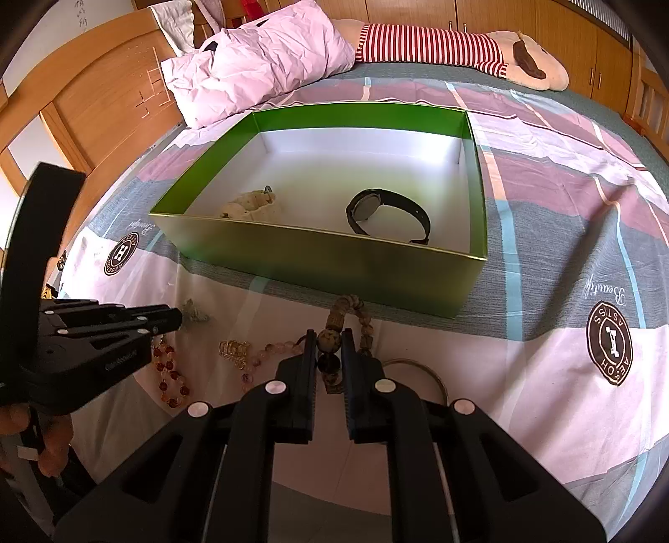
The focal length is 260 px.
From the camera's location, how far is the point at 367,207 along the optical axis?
0.213m

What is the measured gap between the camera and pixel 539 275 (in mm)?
168

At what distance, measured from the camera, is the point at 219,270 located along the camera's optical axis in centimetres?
23.3

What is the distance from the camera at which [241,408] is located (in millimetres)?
66

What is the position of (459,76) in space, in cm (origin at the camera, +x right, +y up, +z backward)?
(38.4, 58.0, -52.3)

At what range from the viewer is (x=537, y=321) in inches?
5.83

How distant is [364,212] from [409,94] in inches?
16.01

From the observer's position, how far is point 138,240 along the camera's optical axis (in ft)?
0.993

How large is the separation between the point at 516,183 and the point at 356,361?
287 mm

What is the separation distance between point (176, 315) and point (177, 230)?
7.8 cm

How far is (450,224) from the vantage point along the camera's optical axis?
0.704 feet

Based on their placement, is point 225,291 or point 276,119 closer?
point 225,291

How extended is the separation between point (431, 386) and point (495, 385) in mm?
46

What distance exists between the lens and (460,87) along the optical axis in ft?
1.426

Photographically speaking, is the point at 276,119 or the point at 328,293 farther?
the point at 276,119

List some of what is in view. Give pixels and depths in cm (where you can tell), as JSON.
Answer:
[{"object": "striped plush toy", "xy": [460, 46]}, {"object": "metal bangle", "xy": [427, 376]}, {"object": "cream bracelet", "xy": [251, 205]}, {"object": "green box", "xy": [335, 267], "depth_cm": 16.3}, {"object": "wooden headboard", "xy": [105, 96]}, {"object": "white pillow", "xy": [259, 54]}]

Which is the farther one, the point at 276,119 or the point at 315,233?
the point at 276,119

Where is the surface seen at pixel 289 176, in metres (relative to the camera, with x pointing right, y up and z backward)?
(-0.050, 0.118, -0.300)
